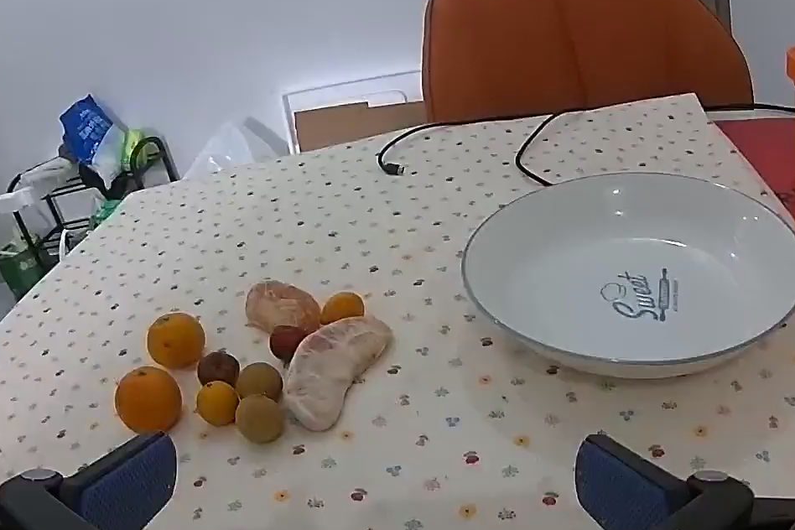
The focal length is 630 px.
> Would the centre of the photo get closer to the bowl at column 766, row 229 if the bowl at column 766, row 229 were nudged slightly leftward?
yes
> Before grasping, the arm should get the bowl at column 766, row 229 into the image centre. Should the camera yaw right or left?
right
